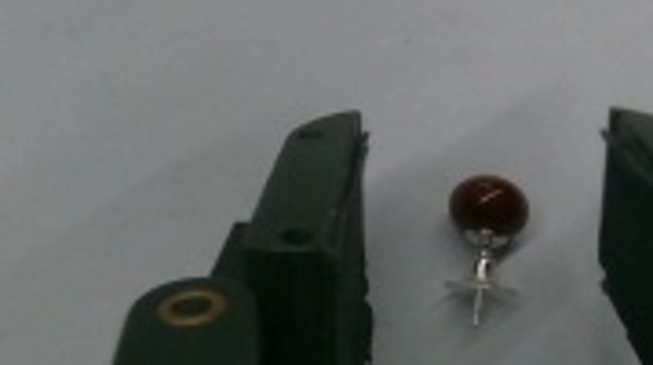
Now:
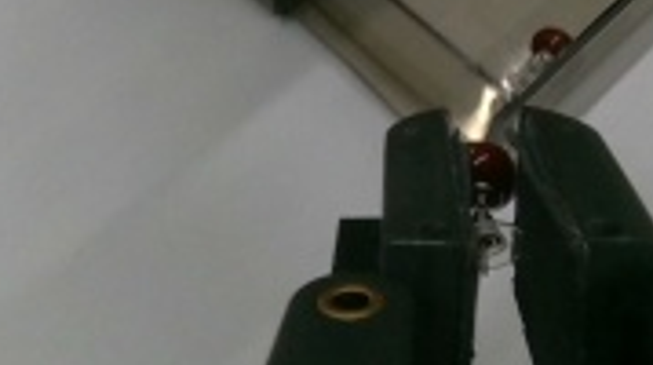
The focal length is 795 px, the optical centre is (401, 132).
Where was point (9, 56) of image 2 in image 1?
out of view
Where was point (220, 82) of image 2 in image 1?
out of view
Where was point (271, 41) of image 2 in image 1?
out of view
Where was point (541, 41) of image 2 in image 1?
out of view
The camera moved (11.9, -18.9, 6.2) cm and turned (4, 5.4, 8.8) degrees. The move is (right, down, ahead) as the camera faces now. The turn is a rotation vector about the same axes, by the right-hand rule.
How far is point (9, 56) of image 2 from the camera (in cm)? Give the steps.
Match in image 1: out of view, so can't triangulate
Depth by eye ≈ 18.6 cm
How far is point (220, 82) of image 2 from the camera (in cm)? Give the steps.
Match in image 1: out of view, so can't triangulate
Depth by eye ≈ 18.6 cm
